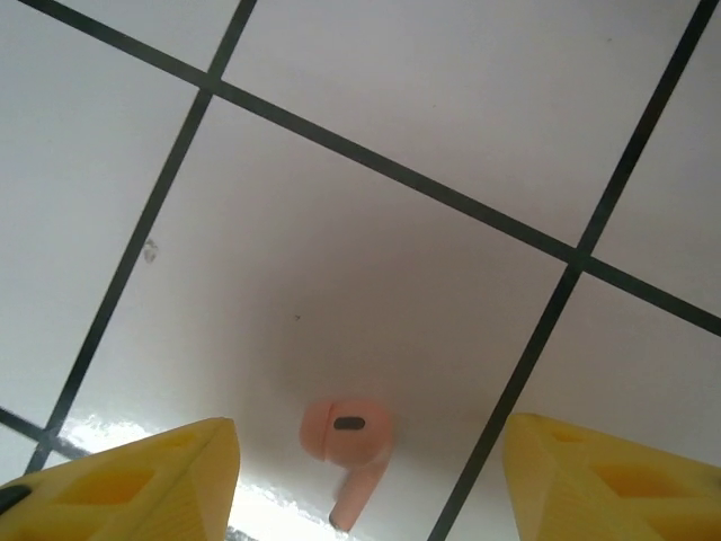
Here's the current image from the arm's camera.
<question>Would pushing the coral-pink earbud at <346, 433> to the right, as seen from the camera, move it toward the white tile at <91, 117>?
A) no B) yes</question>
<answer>A</answer>
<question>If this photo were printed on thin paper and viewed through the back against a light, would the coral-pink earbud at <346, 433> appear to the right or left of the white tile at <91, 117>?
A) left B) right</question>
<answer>A</answer>
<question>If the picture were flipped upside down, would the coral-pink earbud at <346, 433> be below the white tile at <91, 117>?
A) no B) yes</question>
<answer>A</answer>
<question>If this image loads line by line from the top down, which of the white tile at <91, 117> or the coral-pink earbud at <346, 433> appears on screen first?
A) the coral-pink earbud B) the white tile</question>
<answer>B</answer>
